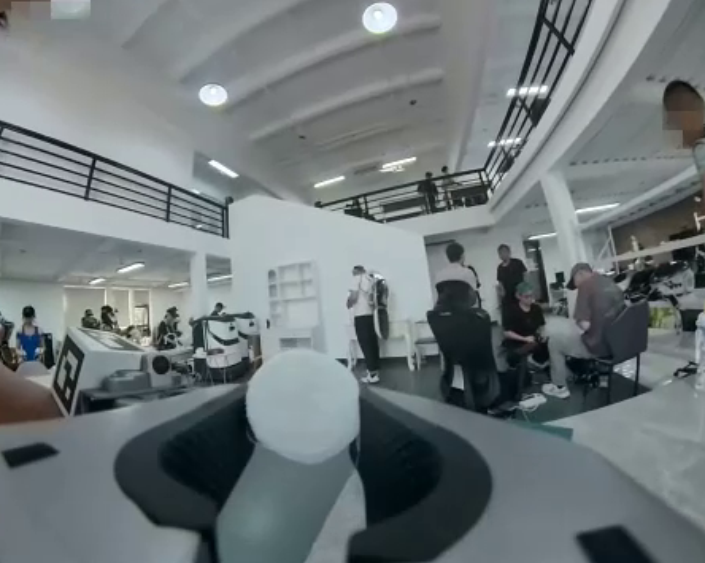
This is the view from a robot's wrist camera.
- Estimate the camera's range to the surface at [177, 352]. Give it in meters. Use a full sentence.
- The camera depth at the surface at [177, 352] is 3.21 metres.
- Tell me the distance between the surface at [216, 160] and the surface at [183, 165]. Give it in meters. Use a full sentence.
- Measured in 3D, the distance from the surface at [216, 160] to the surface at [183, 165] is 0.98 metres.
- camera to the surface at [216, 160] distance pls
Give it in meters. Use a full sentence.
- The surface at [216, 160] appears at a camera distance of 4.71 metres.
